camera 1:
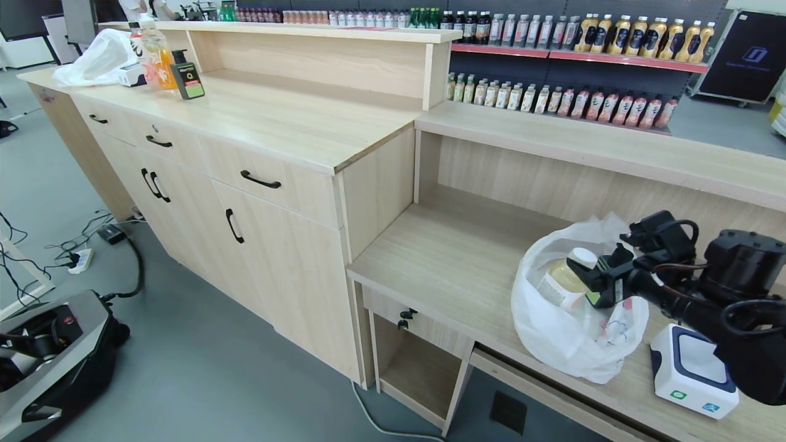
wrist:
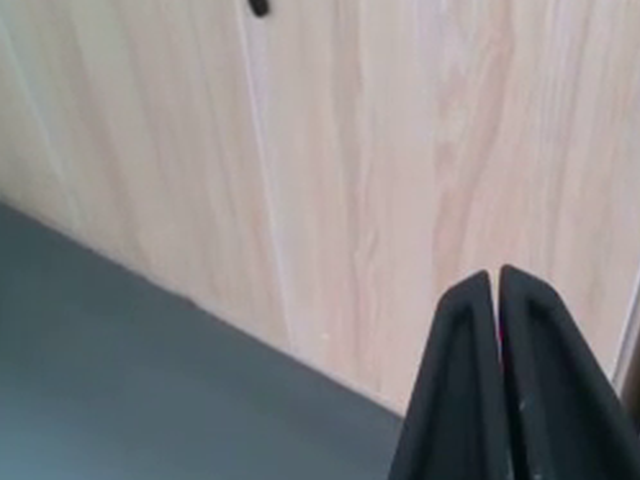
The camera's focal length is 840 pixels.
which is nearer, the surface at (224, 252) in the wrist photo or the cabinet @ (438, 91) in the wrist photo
Of the surface at (224, 252) in the wrist photo and the cabinet @ (438, 91) in the wrist photo, the shallower in depth is the cabinet @ (438, 91) in the wrist photo.
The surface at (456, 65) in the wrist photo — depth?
Seen from the camera, the surface at (456, 65) in the wrist photo lies at a depth of 27.5 inches.
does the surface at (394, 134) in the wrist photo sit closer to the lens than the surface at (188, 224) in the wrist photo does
yes
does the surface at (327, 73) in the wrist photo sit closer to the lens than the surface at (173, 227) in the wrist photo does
yes
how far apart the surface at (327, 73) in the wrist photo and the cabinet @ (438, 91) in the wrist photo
As the crow flies, the surface at (327, 73) in the wrist photo to the cabinet @ (438, 91) in the wrist photo is 4.5 inches.
